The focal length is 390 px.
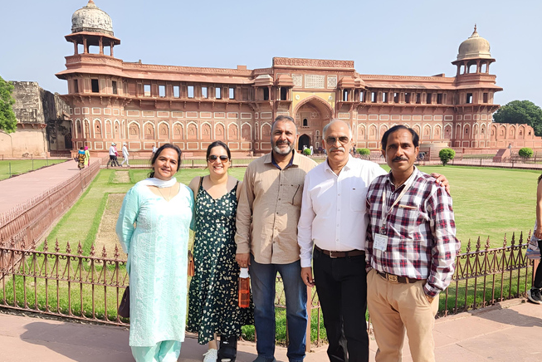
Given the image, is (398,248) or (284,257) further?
(284,257)

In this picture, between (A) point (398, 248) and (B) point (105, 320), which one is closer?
(A) point (398, 248)

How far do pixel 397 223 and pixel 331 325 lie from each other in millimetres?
834

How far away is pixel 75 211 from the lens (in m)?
9.12

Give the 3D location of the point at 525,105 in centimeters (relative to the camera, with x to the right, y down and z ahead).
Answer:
(3656, -1088, 5713)

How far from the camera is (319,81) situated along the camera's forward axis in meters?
34.3

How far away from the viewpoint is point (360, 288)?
233 centimetres

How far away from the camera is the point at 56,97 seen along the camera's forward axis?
3581cm

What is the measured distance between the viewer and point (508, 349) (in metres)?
3.00

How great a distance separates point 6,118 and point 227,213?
92.3 feet

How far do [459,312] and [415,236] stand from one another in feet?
7.59

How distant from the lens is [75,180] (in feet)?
35.5

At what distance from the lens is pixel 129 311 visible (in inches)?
103

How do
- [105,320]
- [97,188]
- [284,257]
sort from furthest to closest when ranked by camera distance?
1. [97,188]
2. [105,320]
3. [284,257]

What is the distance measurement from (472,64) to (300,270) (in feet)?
136

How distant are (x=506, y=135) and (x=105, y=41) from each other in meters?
37.0

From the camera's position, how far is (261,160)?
2.64 meters

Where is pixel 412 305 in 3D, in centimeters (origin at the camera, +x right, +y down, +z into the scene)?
(75, 66, 207)

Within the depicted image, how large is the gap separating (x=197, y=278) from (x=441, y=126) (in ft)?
132

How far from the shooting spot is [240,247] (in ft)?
8.48

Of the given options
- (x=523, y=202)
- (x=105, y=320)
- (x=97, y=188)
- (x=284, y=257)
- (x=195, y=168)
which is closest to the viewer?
(x=284, y=257)

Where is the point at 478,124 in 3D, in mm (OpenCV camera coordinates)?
(19577, -5275, 37434)
